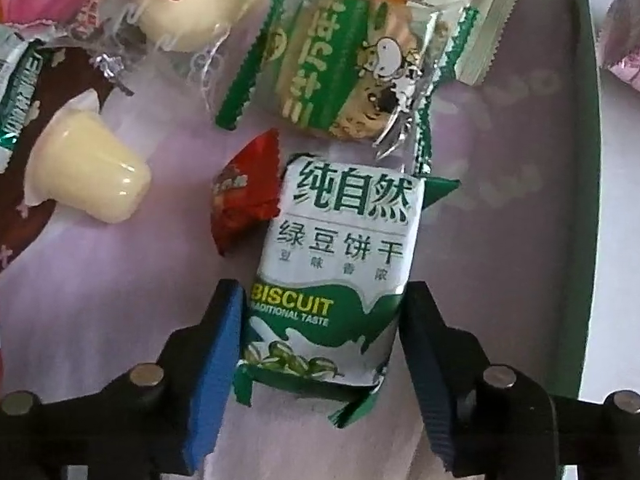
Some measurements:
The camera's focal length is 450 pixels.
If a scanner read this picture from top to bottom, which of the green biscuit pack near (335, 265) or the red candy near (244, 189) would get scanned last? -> The green biscuit pack.
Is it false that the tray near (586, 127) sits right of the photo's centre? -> No.
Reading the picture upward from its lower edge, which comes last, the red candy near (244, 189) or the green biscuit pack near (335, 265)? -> The red candy.
